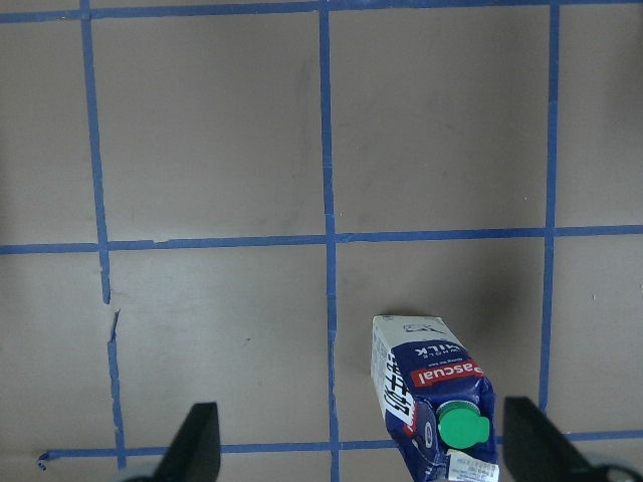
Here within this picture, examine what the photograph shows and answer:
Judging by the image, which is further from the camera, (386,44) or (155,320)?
(155,320)

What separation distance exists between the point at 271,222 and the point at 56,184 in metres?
0.230

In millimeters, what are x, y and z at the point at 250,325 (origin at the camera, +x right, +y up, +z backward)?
(-80, -94, -516)

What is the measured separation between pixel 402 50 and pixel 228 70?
0.179 meters

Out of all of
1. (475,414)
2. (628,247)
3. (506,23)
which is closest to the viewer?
(475,414)

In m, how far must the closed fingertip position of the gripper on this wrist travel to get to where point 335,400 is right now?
0.388

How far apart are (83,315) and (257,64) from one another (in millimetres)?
329

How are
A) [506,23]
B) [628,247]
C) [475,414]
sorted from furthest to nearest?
[628,247] > [506,23] > [475,414]

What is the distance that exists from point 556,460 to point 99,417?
539 millimetres

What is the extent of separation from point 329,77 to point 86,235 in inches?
12.07

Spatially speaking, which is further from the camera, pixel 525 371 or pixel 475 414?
pixel 525 371

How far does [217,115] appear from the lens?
1.594 ft

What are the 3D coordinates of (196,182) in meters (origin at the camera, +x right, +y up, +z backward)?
(-0.134, 0.062, -0.495)

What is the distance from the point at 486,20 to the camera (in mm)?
476

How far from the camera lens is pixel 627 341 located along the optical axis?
1.712 ft

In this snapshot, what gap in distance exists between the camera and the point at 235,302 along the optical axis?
1.680 feet

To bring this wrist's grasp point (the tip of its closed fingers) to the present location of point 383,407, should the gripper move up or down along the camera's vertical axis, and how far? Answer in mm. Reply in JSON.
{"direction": "down", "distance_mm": 92}

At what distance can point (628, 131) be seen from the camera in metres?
0.491

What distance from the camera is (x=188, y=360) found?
0.520 meters

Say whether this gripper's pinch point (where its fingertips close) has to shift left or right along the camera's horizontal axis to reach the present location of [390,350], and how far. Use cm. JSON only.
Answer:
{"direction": "right", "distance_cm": 4.7}

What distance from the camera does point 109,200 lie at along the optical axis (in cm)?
49.6

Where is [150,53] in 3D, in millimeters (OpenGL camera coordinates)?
(-177, 192, -477)

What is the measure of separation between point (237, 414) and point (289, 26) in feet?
1.386

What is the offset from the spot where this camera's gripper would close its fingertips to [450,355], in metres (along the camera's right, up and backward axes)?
(0.090, -0.035, -0.214)

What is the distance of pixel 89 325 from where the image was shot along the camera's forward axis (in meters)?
0.514

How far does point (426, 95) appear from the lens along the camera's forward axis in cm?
48.5
